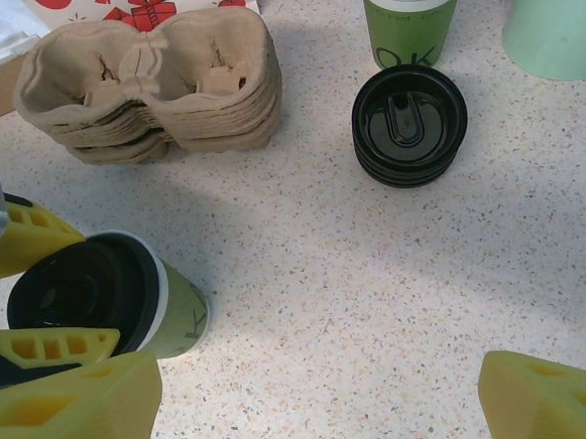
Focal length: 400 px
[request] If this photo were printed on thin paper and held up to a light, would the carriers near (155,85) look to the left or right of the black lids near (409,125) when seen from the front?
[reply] left
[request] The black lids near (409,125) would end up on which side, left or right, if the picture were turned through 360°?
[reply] right
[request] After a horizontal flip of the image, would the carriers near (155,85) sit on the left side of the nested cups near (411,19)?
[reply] no
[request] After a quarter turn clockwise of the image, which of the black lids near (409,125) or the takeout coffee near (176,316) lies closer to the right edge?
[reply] the black lids
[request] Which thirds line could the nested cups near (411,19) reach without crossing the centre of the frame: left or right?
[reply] right
